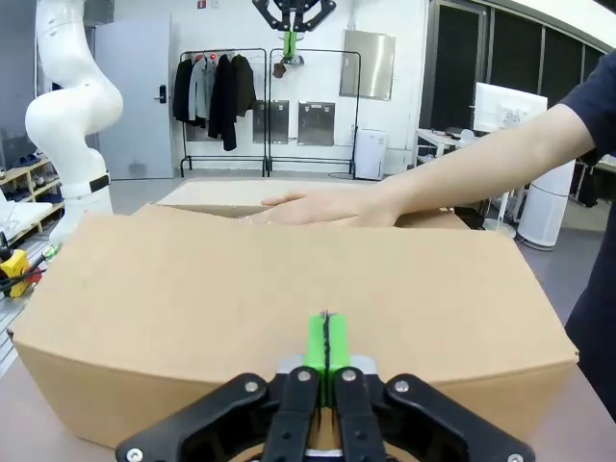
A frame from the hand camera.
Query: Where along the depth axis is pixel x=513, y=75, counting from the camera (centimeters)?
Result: Roughly 343 cm.
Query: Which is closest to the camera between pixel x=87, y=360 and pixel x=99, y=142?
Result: Pixel x=87, y=360.
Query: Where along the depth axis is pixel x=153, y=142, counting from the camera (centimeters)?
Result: Roughly 345 cm.
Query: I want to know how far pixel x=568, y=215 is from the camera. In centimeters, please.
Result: Roughly 300 cm.
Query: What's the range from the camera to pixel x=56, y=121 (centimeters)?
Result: Roughly 51 cm.
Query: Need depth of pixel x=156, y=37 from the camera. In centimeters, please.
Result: Roughly 297 cm.
